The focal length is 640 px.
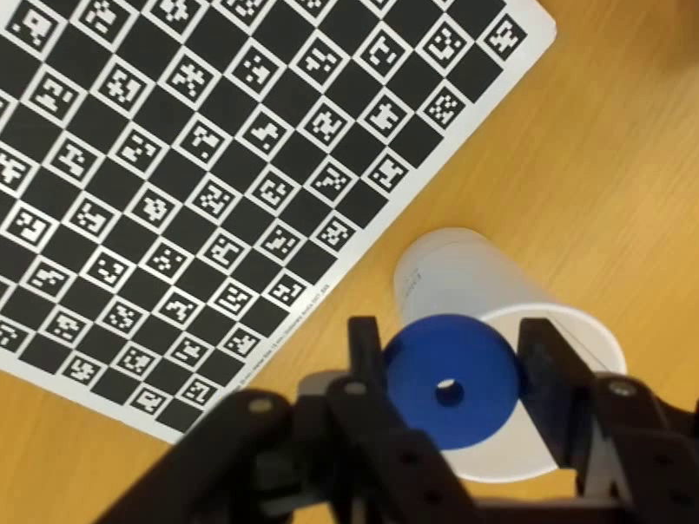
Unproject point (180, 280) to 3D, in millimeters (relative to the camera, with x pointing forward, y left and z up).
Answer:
(318, 85, -9)

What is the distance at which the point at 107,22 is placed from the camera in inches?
10.09

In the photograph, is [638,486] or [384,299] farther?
[384,299]

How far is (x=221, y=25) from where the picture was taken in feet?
0.87

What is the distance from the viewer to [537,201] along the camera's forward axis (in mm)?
339

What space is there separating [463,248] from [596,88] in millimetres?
103

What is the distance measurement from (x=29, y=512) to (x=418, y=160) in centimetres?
31.9

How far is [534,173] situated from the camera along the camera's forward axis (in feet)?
1.08

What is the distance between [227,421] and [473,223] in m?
0.25

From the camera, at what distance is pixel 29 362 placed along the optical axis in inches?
12.74

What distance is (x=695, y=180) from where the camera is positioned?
345 millimetres

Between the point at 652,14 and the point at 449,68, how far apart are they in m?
0.10

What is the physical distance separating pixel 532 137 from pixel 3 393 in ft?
1.03

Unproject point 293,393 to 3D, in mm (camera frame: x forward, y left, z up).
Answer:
(373, 33, -78)

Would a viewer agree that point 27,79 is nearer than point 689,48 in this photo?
Yes

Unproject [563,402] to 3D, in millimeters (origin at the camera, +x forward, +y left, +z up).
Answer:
(137, -46, -30)

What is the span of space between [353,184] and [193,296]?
0.327ft

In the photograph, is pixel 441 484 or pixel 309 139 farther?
pixel 309 139

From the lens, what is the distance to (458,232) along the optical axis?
0.33 metres

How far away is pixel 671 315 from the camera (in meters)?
0.39

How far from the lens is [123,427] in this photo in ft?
1.21

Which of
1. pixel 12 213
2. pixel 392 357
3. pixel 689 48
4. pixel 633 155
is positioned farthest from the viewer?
pixel 633 155

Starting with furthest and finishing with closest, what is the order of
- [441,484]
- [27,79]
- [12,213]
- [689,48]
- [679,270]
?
[679,270]
[689,48]
[12,213]
[27,79]
[441,484]
